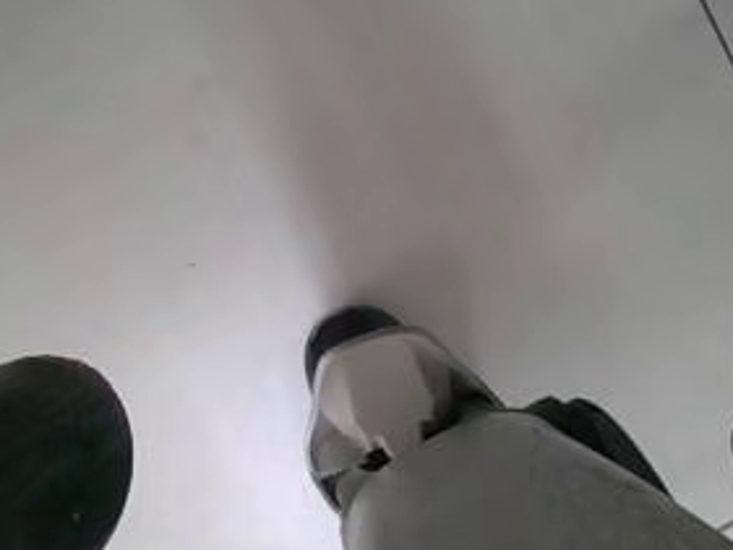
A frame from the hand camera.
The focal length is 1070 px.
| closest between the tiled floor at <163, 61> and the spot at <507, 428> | The spot at <507, 428>. |
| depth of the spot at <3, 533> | 7.5 centimeters. |
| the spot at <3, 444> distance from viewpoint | 8.2 centimeters. |
